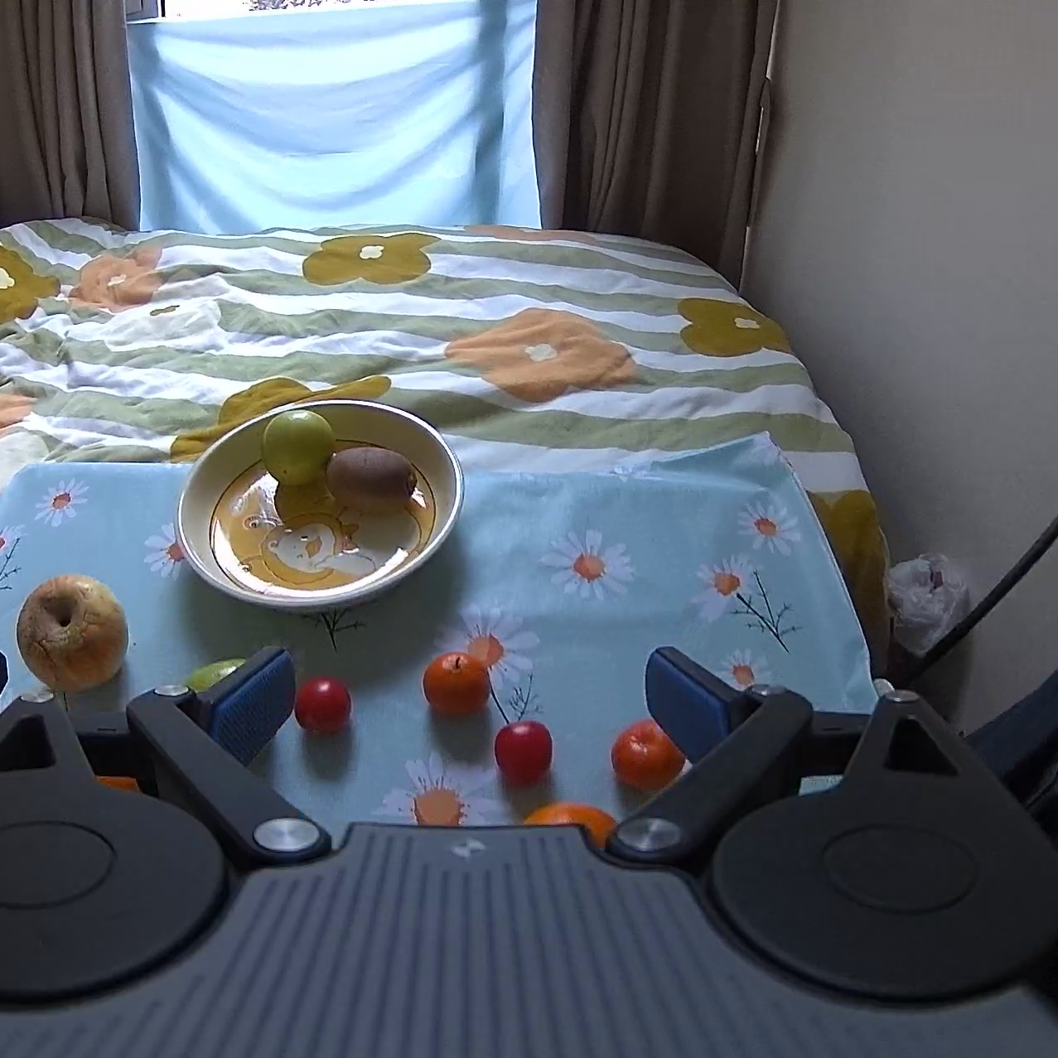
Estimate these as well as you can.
> Is the kiwi @ <367, 480>'s width bigger than 9 cm? True or false?
False
> Report the depth value at the kiwi @ <367, 480>.
The kiwi @ <367, 480> sits about 42.2 cm away.
> Depth reading at the blue daisy cloth @ <561, 581>?
Around 40.9 cm.
